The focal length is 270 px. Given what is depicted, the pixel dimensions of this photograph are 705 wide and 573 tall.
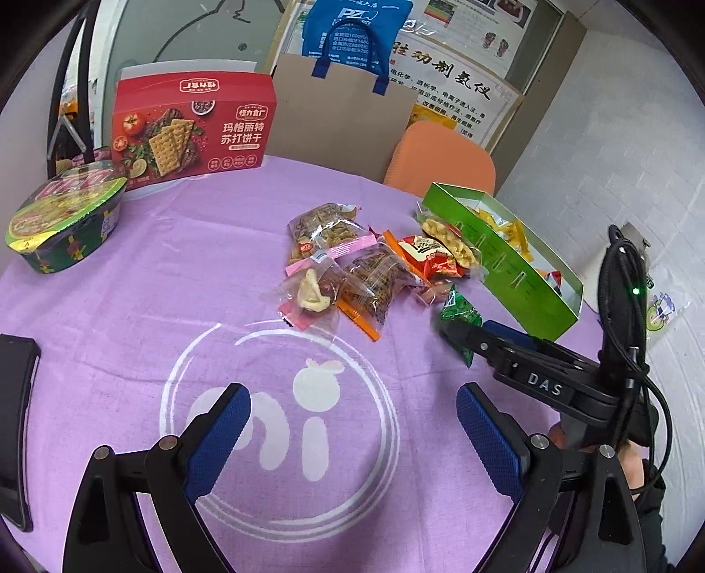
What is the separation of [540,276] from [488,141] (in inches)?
38.01

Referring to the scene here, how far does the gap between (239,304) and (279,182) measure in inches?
8.90

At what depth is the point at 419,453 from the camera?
0.520 feet

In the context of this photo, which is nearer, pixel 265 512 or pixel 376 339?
pixel 265 512

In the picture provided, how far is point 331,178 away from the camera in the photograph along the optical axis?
1.313 ft

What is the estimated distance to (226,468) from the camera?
116mm

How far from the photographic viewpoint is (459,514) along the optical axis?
134 mm

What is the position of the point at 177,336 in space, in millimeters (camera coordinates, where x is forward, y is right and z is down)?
(154, -118, 18)

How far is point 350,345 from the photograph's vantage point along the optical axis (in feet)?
0.657

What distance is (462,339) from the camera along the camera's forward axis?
7.74 inches

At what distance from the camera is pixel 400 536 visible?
11.7 cm

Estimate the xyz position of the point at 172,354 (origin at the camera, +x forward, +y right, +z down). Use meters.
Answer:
(0.145, -0.116, 0.029)

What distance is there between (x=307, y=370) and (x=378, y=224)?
233mm

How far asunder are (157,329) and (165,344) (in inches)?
0.55

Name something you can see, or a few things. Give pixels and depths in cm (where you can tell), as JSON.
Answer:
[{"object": "red cracker box", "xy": [190, 132], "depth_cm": 23.7}, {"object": "green packet", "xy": [458, 311], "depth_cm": 23.1}, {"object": "green noodle bowl", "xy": [62, 221]}]

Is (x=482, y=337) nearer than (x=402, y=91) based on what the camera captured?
Yes

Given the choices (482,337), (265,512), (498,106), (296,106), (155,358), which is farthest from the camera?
(498,106)

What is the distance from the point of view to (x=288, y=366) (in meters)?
0.171
